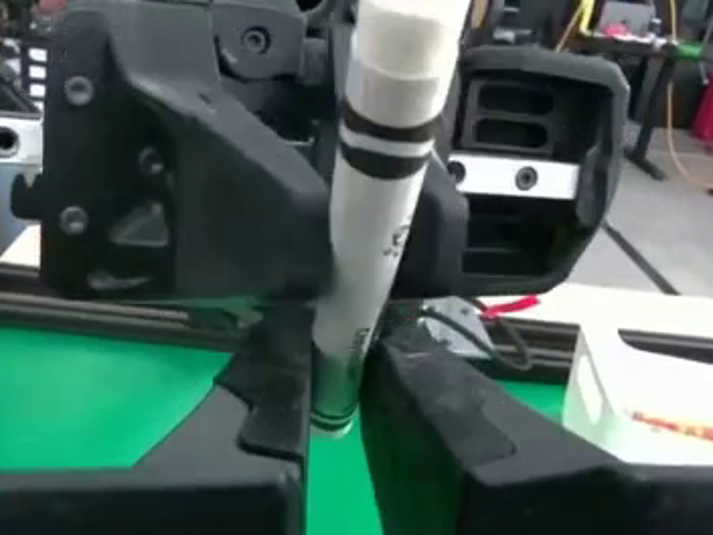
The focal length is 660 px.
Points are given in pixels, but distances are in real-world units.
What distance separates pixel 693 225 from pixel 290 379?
370.6 centimetres

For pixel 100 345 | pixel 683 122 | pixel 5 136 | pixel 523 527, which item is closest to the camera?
pixel 523 527

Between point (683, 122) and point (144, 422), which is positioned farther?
point (683, 122)

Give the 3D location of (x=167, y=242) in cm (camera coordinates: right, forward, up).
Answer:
(-3.4, 11.5, 0.5)

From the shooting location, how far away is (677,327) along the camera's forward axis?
0.68m

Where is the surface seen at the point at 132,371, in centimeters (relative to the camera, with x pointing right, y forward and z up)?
(-16.5, 47.2, -7.7)

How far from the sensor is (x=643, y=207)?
3.53 metres

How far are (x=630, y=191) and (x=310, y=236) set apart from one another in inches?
156.93

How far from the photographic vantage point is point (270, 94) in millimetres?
150

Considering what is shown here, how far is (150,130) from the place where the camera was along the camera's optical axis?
120 mm

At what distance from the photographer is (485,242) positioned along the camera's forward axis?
178 mm

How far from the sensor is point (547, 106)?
0.17 m

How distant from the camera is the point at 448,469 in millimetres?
66

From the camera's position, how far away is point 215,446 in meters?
0.06

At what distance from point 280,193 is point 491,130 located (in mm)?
105

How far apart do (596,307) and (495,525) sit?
664 millimetres

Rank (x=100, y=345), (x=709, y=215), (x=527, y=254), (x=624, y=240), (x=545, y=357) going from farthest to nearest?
(x=709, y=215) → (x=624, y=240) → (x=545, y=357) → (x=100, y=345) → (x=527, y=254)

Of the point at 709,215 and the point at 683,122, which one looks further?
the point at 683,122

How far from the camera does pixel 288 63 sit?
151 millimetres

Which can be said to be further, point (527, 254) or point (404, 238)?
point (527, 254)

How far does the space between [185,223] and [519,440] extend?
0.05 m

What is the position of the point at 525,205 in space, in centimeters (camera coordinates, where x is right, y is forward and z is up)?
(4.4, 17.7, 1.7)

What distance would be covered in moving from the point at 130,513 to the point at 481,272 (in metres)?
0.15
